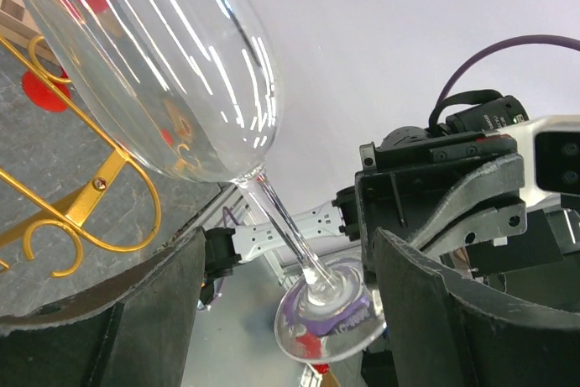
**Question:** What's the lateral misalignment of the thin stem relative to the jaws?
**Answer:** Roughly 0.6 cm to the left.

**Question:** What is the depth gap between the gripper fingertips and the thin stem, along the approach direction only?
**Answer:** About 1.7 cm, forward only.

